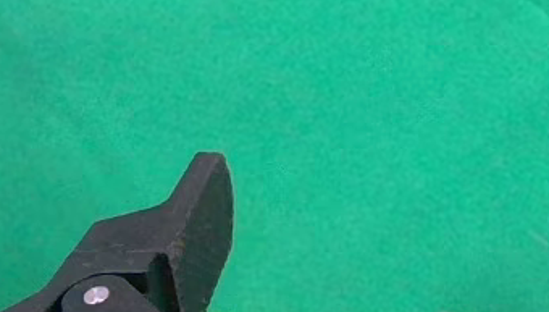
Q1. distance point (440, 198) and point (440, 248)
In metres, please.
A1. 0.036

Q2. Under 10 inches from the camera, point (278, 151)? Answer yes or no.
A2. no

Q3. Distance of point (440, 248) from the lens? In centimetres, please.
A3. 46.7

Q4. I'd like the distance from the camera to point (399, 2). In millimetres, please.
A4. 550

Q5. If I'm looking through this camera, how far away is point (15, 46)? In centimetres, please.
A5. 65.5

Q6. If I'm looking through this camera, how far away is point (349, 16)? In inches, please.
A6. 22.0

